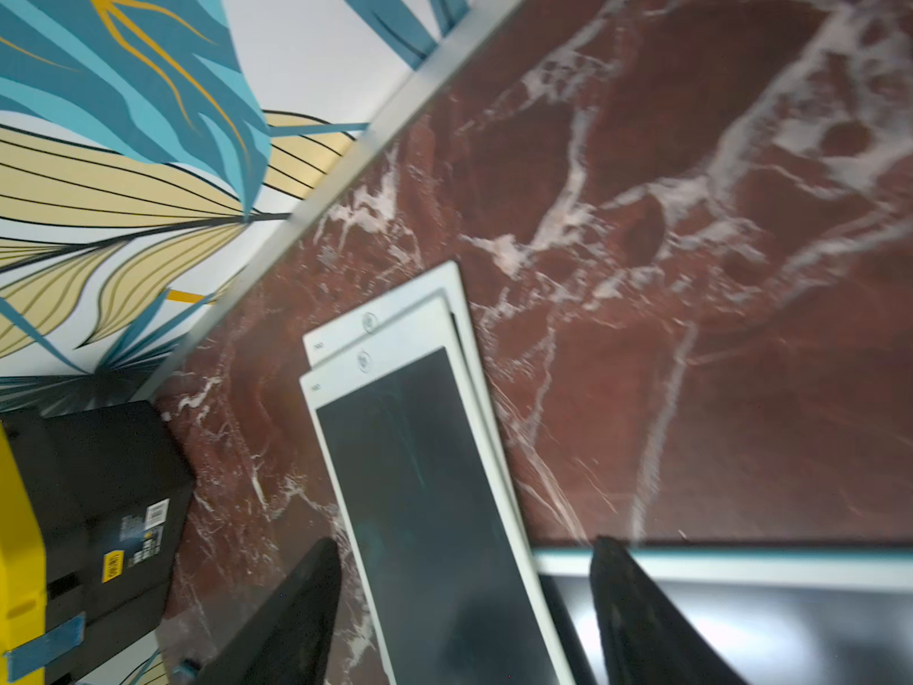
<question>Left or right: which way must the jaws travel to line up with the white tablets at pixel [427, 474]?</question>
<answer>left</answer>
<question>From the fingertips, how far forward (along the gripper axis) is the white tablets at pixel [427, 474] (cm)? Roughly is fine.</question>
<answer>13cm</answer>
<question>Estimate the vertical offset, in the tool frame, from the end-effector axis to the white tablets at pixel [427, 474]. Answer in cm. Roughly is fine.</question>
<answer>down 10cm</answer>
